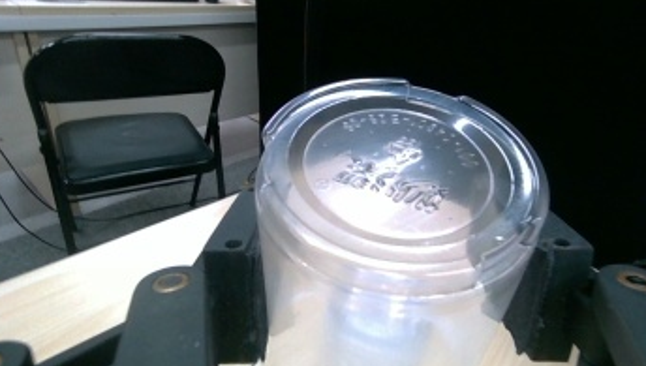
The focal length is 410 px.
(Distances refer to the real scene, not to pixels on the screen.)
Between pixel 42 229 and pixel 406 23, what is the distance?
1444mm

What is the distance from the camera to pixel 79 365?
6.5cm

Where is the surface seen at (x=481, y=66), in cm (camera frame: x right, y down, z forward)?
(39.3, -28.8, 98.9)

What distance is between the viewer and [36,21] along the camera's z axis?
1264 millimetres

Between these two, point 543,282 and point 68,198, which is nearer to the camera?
point 543,282

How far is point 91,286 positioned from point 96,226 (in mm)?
1307

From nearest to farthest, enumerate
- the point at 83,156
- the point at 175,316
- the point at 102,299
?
the point at 175,316, the point at 102,299, the point at 83,156

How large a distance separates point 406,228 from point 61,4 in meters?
1.615

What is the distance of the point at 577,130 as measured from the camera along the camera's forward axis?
2.843 ft

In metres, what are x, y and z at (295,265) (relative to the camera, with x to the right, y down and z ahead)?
(-0.005, 0.014, 0.069)

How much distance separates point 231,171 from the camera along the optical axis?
202.5 cm

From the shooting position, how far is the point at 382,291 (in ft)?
0.211

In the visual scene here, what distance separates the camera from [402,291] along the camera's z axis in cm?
6.4

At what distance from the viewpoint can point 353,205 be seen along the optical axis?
0.230ft

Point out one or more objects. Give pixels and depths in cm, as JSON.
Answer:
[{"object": "cup", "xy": [393, 239], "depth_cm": 6.5}]

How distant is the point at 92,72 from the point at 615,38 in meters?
1.117

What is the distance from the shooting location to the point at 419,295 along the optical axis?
6.4 centimetres

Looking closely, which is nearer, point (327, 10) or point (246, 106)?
point (327, 10)
